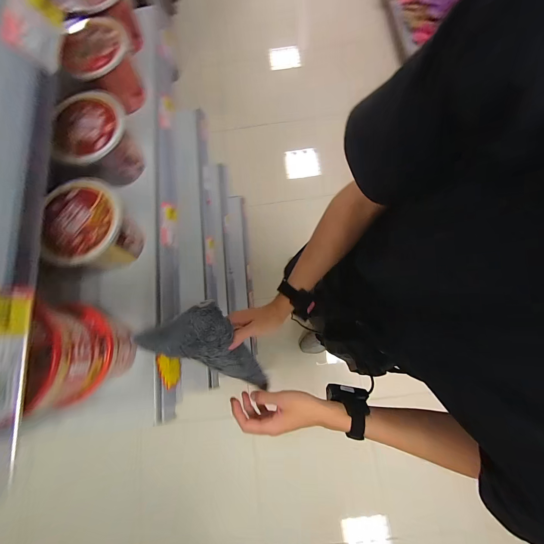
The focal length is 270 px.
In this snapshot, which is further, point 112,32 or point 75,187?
point 112,32

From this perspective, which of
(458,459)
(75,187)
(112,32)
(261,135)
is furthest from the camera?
(261,135)

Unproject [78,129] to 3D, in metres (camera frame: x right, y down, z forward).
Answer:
(-0.324, -0.240, 0.447)

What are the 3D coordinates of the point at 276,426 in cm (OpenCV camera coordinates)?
(0.6, 24.0, 41.3)

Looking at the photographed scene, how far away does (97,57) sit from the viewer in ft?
1.583

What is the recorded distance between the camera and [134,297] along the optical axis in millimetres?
480

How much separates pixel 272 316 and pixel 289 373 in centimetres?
104.5

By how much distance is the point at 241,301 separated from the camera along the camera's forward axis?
1.403 m

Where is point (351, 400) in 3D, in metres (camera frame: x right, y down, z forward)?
(0.136, 0.219, 0.455)

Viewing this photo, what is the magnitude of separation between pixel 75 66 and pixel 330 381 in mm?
1398

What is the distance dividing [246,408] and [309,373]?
3.228 ft

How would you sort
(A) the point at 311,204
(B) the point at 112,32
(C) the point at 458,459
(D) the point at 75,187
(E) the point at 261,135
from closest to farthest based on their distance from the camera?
(C) the point at 458,459 < (D) the point at 75,187 < (B) the point at 112,32 < (A) the point at 311,204 < (E) the point at 261,135

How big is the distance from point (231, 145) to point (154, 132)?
1408mm

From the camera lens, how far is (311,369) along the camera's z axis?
1412 mm

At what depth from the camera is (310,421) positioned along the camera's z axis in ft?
1.373

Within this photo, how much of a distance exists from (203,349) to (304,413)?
0.625 ft

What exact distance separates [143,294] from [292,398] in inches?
12.53

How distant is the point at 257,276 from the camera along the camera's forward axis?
147.6cm

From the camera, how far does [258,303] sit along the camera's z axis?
1.445m

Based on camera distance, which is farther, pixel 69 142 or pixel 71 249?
pixel 69 142

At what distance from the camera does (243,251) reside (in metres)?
1.475

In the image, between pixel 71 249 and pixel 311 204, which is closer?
pixel 71 249

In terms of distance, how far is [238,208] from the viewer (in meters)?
1.510
